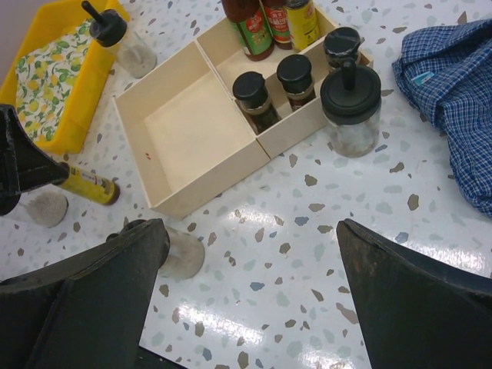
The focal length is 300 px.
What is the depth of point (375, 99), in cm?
30.6
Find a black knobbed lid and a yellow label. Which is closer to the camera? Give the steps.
Black knobbed lid: at (350, 88), depth: about 31.1 cm
Yellow label: at (301, 19), depth: about 39.5 cm
Comparison: 31.1 < 39.5
Closer: black knobbed lid
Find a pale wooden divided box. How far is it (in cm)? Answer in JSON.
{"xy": [195, 145], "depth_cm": 50.0}
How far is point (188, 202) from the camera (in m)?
0.43
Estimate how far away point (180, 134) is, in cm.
51.8
